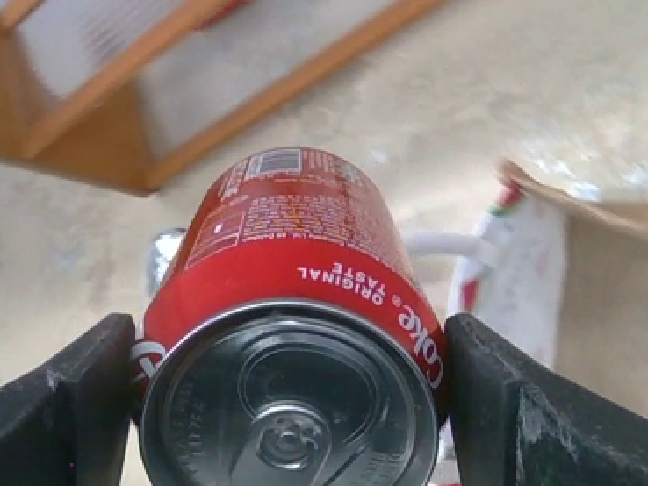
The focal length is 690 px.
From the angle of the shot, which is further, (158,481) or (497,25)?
(497,25)

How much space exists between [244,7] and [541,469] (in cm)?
61.7

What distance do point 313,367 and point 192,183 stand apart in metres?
0.55

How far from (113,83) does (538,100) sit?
0.30m

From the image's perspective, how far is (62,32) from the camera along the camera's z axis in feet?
1.83

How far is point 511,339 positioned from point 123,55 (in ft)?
1.06

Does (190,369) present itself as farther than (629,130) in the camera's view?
No

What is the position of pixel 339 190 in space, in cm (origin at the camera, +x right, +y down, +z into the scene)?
(0.4, -1.3, 16.6)

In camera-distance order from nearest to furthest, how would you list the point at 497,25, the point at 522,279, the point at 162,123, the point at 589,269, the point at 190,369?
the point at 190,369, the point at 522,279, the point at 589,269, the point at 497,25, the point at 162,123

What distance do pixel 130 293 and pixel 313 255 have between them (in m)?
0.59

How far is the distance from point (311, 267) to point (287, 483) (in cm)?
3.9

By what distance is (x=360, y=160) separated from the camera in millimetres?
560

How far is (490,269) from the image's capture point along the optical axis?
36.5cm

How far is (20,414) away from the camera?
0.09 meters

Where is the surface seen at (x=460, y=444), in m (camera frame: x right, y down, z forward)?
(0.026, 0.039, 0.132)

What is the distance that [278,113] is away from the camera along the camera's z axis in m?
0.61

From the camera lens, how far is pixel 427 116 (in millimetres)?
534

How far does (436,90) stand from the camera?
1.751 feet

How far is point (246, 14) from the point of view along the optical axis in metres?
0.64

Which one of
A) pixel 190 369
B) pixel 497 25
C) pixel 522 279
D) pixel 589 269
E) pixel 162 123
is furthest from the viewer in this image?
pixel 162 123

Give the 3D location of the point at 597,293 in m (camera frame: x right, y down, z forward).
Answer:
(0.177, 0.033, 0.452)

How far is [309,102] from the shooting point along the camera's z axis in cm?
59.4
